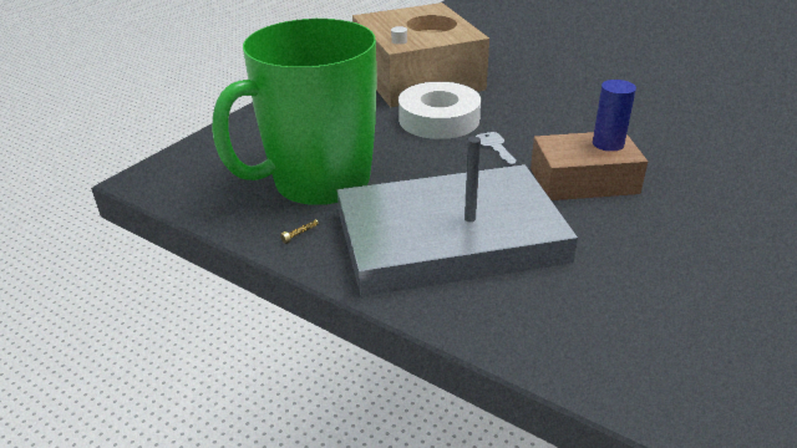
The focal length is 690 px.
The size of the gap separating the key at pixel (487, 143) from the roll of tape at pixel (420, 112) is 0.01 m.
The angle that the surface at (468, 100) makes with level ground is 0 deg.
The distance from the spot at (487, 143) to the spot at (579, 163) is 0.09 m.
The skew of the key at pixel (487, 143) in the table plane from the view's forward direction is 19 deg.
